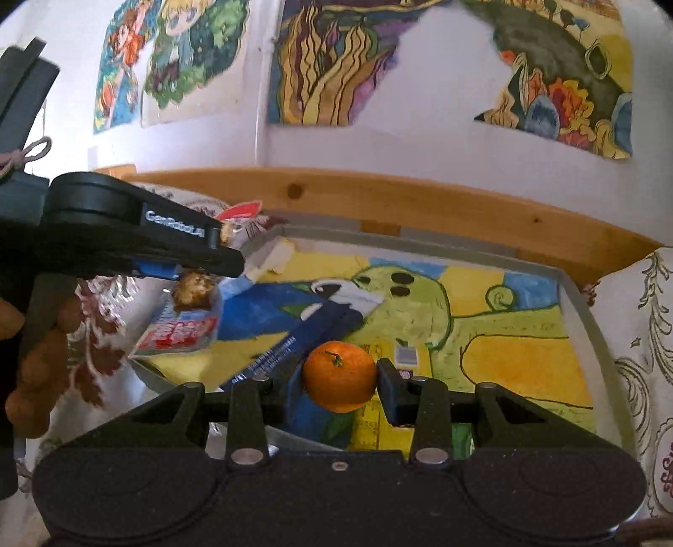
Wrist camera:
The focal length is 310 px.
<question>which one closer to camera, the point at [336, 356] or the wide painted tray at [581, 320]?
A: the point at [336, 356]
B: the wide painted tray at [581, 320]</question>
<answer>A</answer>
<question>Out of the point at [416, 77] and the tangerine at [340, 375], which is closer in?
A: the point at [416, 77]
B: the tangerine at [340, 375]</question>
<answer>B</answer>
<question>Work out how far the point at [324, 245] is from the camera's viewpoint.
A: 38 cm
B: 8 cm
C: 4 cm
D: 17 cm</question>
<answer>A</answer>
